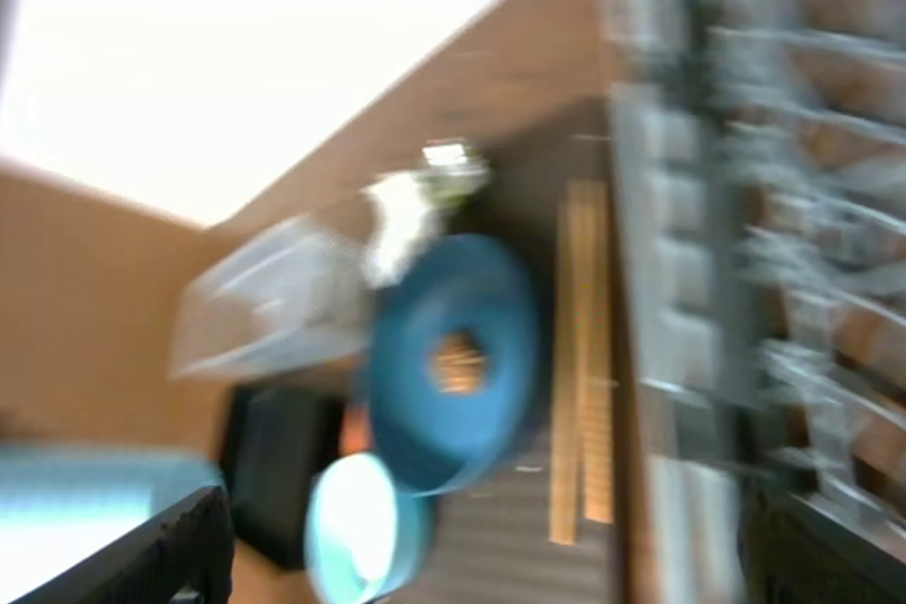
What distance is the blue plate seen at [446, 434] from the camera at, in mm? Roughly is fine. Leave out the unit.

486

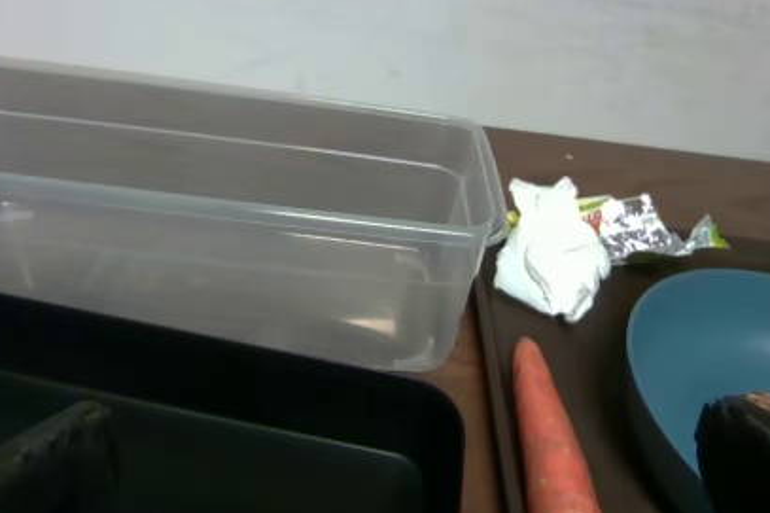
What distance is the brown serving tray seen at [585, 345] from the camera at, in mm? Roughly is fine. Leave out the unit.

363

